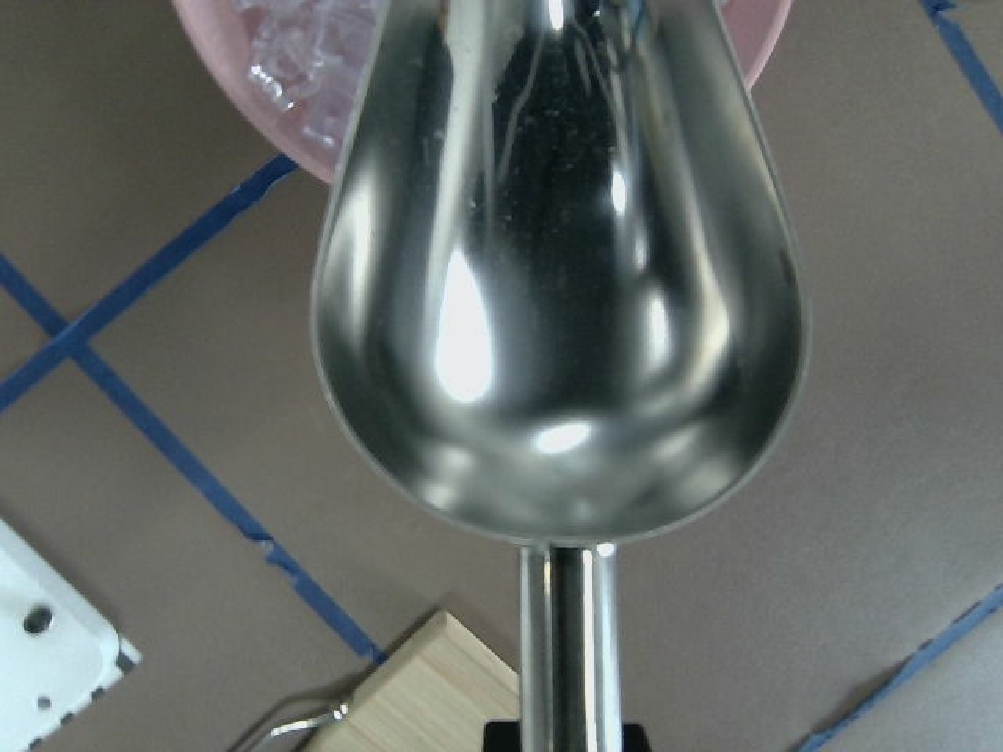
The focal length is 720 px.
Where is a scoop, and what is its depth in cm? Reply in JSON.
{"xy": [558, 321], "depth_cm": 11.3}
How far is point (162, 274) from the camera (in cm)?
31.7
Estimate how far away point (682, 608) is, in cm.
36.6
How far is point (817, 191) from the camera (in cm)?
33.9
